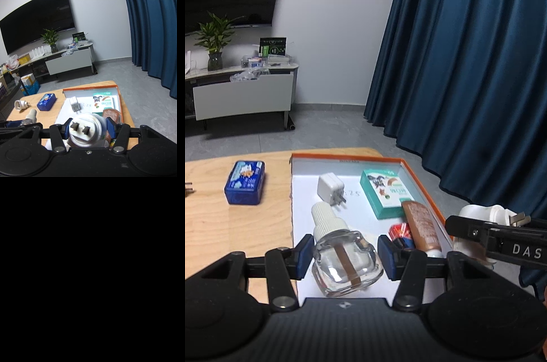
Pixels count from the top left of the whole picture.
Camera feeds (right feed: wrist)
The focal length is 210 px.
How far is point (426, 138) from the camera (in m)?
1.281
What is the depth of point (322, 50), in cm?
134.7
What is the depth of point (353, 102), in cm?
177.1
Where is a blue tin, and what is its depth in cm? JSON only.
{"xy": [246, 183], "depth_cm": 30.9}
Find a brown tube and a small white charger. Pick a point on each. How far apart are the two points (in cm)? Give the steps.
Brown tube: at (421, 226), depth ≈ 28.2 cm
Small white charger: at (329, 189), depth ≈ 32.5 cm
Offset across the image ≈ 14.3 cm
Depth offset = 32.5 - 28.2 = 4.3 cm
Total distance = √(offset across the image² + depth offset²) = √(14.3² + 4.3²) = 14.9 cm
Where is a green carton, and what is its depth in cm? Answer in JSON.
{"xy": [386, 195], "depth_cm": 34.3}
